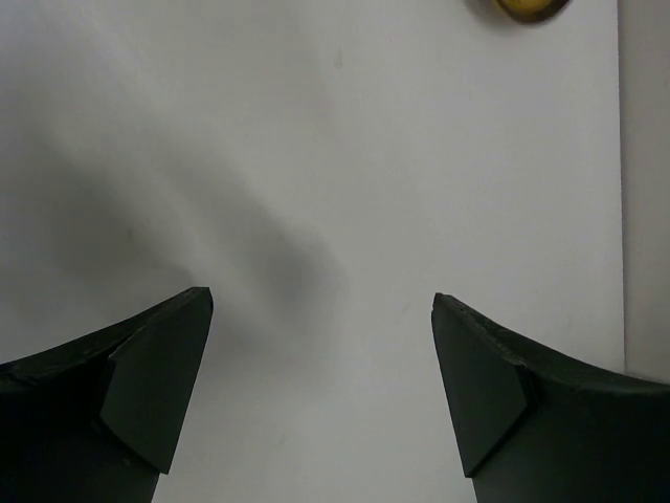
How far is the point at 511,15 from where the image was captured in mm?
260

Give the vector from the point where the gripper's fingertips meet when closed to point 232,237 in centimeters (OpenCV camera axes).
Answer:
(-3.8, -2.4, 3.0)

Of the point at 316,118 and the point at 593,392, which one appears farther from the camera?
the point at 316,118

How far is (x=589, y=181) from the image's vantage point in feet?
1.371

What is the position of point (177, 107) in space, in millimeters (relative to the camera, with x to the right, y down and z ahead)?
(-58, -55, 151)

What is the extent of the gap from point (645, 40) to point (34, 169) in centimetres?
47.0

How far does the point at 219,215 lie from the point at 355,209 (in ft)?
0.251

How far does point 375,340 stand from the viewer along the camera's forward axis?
0.850ft

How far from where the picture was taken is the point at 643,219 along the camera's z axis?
0.508 metres

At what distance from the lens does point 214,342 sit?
0.186 meters

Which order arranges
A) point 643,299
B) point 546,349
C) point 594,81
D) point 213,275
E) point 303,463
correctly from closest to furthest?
point 546,349
point 213,275
point 303,463
point 594,81
point 643,299

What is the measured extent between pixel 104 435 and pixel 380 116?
0.186 m

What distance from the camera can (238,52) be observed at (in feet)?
0.527

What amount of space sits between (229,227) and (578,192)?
1.220ft

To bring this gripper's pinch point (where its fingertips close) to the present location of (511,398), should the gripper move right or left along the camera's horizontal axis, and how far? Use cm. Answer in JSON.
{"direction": "right", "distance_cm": 4.2}

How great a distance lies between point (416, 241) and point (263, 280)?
0.359 feet

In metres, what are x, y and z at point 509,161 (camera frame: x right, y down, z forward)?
(0.131, -0.070, 0.309)

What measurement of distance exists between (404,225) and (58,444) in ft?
0.680

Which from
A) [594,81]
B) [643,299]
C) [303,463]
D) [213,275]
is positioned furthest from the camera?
[643,299]

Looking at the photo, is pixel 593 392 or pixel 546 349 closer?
pixel 593 392

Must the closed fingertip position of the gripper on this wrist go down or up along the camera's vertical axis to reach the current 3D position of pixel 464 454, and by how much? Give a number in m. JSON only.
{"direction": "down", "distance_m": 0.038}

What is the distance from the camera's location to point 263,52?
0.548 ft

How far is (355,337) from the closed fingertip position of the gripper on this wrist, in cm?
10.4

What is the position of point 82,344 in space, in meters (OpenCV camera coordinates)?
(-0.057, 0.020, 0.092)

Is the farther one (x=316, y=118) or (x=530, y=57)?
(x=530, y=57)

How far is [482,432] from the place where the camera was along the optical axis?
0.099 metres

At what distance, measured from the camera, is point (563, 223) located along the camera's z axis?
0.400 meters
